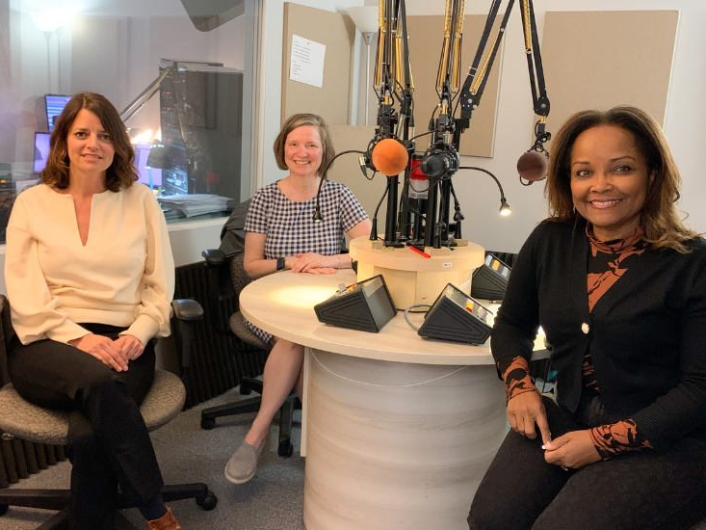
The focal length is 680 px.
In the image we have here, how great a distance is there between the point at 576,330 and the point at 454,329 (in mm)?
338

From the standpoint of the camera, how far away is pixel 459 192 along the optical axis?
400cm

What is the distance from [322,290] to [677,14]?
2333 mm

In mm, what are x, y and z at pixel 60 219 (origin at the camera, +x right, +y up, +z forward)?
(-896, 140, 2089)

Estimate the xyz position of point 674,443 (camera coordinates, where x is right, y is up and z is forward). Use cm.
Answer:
(66, -37, 140)

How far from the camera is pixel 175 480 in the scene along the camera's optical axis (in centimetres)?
250

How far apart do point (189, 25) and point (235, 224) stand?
102 centimetres

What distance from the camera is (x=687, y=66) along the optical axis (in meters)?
3.33

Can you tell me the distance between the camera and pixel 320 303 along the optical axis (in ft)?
6.30

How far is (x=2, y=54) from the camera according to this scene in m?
2.39

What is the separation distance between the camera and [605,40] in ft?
11.3

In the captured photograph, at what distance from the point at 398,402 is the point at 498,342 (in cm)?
34

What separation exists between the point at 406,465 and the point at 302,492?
744mm

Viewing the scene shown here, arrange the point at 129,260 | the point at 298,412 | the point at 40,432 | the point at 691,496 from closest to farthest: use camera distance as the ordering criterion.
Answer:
the point at 691,496
the point at 40,432
the point at 129,260
the point at 298,412

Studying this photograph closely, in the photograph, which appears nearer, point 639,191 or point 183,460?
point 639,191

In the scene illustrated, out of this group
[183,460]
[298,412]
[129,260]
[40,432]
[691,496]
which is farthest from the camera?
[298,412]

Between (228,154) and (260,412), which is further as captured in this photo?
(228,154)

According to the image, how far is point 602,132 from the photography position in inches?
57.9

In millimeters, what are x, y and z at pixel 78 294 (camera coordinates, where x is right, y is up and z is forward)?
(-841, -90, 2091)

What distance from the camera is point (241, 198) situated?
3613mm

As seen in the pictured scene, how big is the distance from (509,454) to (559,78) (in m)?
2.56

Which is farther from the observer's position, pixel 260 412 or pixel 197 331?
pixel 197 331

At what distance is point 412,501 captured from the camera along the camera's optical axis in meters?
1.89
